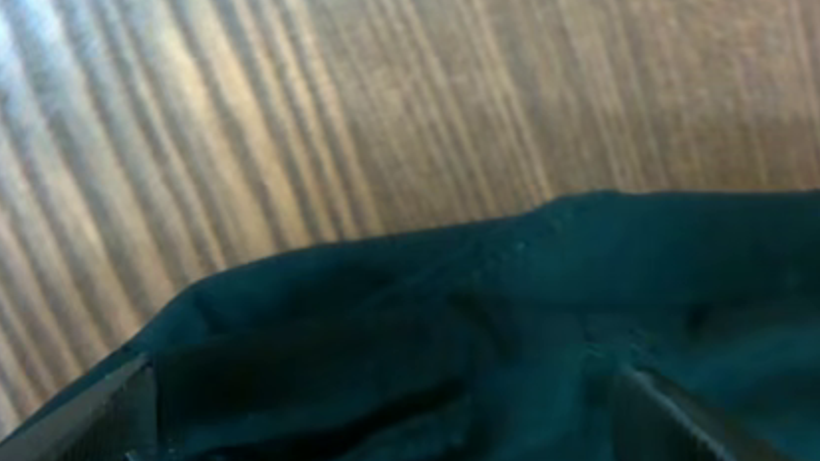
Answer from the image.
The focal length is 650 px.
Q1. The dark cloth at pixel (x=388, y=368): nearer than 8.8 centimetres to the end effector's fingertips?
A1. yep

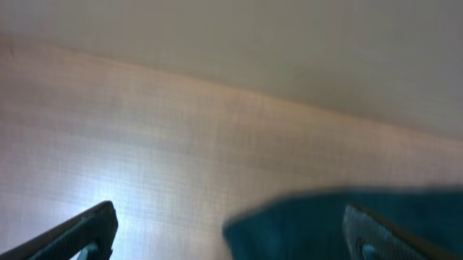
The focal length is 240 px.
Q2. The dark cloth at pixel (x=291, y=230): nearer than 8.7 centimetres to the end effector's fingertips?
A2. nope

